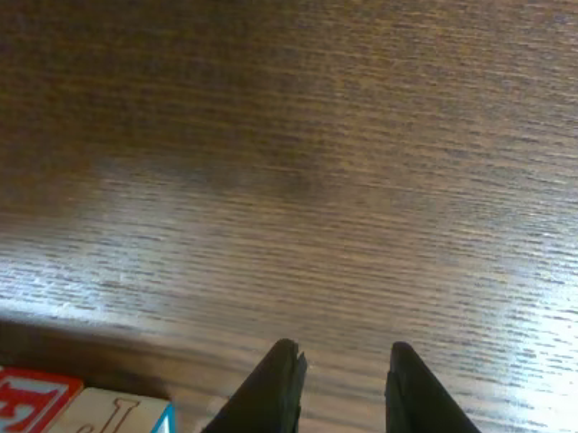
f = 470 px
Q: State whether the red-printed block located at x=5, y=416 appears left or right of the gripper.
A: Left.
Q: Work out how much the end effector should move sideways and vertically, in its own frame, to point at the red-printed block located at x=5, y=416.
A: 10.3 centimeters left and 5.0 centimeters down.
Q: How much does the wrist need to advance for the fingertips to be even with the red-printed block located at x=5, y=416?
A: 2.8 centimeters.
